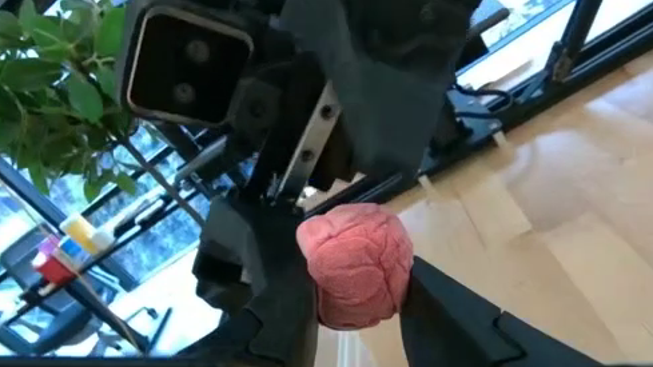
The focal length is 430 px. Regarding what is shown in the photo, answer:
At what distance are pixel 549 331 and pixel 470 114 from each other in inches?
12.91

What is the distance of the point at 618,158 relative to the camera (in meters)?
0.412

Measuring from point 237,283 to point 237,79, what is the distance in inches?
3.96

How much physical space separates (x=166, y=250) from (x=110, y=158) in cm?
309.4

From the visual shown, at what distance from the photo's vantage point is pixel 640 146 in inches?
16.04

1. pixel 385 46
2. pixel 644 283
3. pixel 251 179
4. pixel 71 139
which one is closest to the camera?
pixel 385 46

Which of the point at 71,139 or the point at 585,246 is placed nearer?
the point at 585,246

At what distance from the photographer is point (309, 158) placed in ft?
0.636

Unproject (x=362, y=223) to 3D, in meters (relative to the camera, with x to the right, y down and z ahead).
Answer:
(0.009, 0.010, 0.106)

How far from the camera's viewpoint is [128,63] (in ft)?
0.532

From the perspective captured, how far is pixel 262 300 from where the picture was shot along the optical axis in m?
0.077

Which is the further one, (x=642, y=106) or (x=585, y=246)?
(x=642, y=106)

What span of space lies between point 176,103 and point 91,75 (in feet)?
0.837

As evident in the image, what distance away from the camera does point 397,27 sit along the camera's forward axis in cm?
14.5

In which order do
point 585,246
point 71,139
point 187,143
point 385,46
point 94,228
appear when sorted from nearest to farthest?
point 385,46
point 585,246
point 71,139
point 187,143
point 94,228

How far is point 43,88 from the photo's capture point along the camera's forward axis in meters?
0.362

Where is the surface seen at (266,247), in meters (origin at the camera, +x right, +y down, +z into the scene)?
(-0.023, 0.025, 0.165)

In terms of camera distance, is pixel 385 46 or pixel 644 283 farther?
pixel 644 283

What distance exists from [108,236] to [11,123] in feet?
5.937

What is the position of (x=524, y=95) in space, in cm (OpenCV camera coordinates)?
(25.1, -11.2, 55.6)

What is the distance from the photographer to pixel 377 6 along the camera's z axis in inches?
5.61

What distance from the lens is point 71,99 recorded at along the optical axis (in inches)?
14.70

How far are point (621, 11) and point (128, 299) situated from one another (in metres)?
3.651
